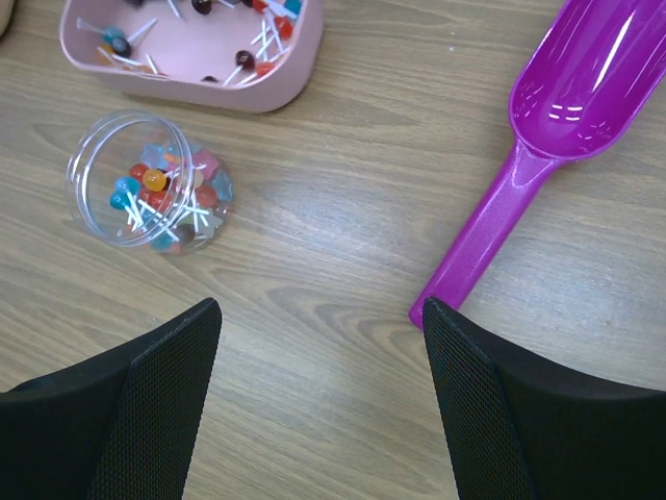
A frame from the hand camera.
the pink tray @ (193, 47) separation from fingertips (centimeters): 27
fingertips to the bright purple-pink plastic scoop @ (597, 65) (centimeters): 20
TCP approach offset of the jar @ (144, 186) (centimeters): 13
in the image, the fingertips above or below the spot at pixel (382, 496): above
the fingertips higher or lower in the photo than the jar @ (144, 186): lower
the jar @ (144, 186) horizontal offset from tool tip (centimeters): left by 12
